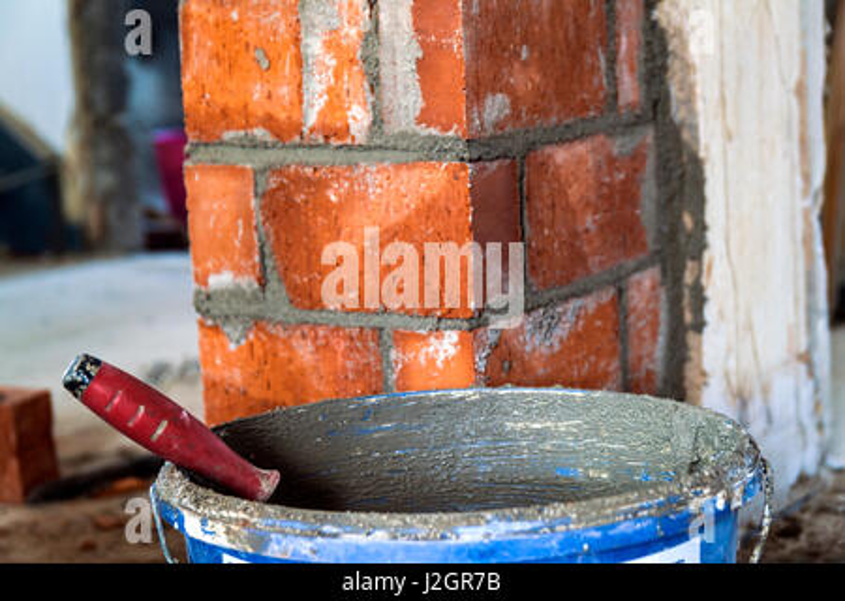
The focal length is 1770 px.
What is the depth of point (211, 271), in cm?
110.5
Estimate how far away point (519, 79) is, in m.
1.039
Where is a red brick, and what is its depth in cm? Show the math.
Position in the image: (387, 211)
Edge pixels: (267, 233), (517, 203)
Apparent span = sqrt((517 - 267)**2 + (233 - 203)**2) = 252 px
Actual span ~ 14.7 cm
Depth = focal length * actual span / apparent span = 1770 * 14.7 / 252 = 103.2 cm
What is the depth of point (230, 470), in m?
0.843
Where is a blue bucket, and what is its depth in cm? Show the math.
Position in the image: (477, 479)
Edge pixels: (151, 491), (765, 474)
Apparent span = sqrt((765 - 151)**2 + (491 - 474)**2) = 614 px
Actual span ~ 31.8 cm
Depth = focal length * actual span / apparent span = 1770 * 31.8 / 614 = 91.7 cm
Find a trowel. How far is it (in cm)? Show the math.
Position in the image: (164, 427)
Edge pixels: (68, 369), (271, 494)
Apparent span = sqrt((271 - 68)**2 + (494 - 369)**2) = 238 px
Actual span ~ 11.0 cm
Depth = focal length * actual span / apparent span = 1770 * 11.0 / 238 = 81.8 cm
